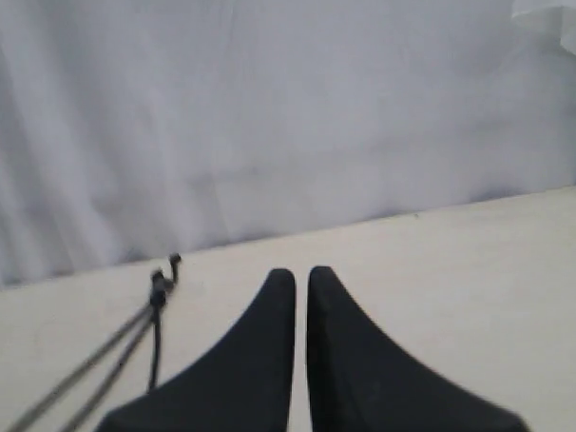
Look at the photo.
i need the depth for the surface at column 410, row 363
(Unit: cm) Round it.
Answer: 7 centimeters
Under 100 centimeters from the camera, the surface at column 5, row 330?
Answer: yes
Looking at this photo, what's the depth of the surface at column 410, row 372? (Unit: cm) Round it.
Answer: 7 centimeters
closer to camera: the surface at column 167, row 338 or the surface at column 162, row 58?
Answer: the surface at column 167, row 338
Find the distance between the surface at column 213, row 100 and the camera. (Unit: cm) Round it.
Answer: 69 centimeters
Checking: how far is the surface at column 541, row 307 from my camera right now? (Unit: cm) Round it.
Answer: 48 centimeters
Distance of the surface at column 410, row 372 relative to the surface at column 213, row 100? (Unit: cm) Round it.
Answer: 66 centimeters
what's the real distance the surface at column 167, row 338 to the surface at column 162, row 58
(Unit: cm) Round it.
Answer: 38 centimeters
